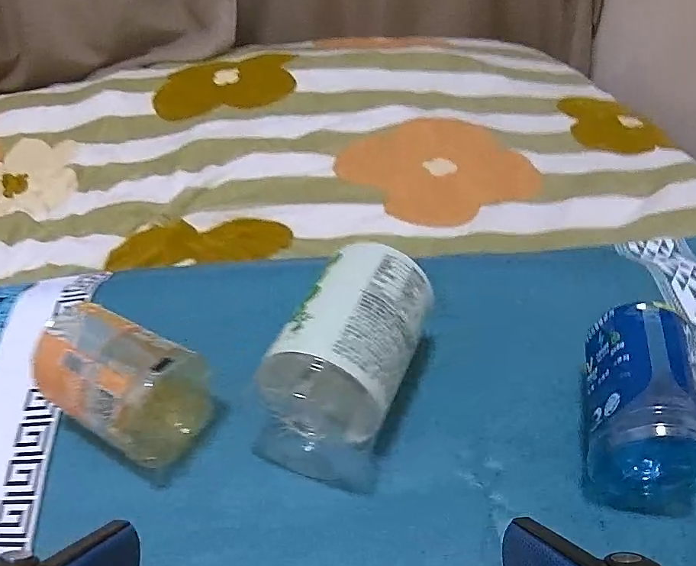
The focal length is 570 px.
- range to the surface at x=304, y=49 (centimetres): 109.9
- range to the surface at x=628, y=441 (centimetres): 21.2
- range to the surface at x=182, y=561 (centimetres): 21.8
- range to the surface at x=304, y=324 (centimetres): 24.6
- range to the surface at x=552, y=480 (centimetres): 24.8
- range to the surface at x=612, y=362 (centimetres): 24.6
